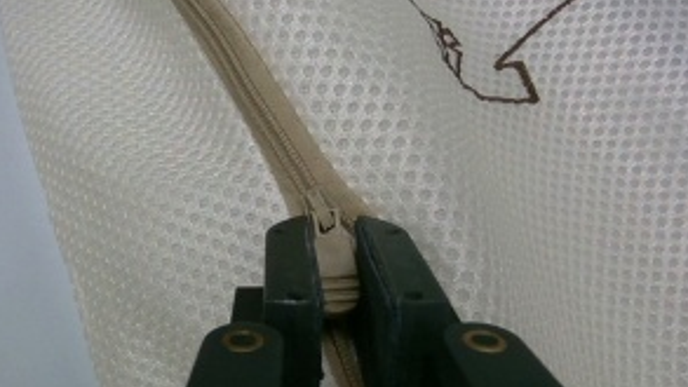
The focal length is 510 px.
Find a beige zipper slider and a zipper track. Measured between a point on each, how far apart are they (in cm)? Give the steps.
Beige zipper slider: pixel (332, 235), depth ≈ 9.7 cm
Zipper track: pixel (304, 174), depth ≈ 10.3 cm
Offset in the image plane ≈ 1.3 cm
Depth offset = 10.3 − 9.7 = 0.6 cm
Distance = √(offset in the image plane² + depth offset²) = √(1.3² + 0.6²) = 1.4 cm
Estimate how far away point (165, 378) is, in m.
0.109
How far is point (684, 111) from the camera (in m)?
0.147
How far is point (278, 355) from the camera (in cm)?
6.6
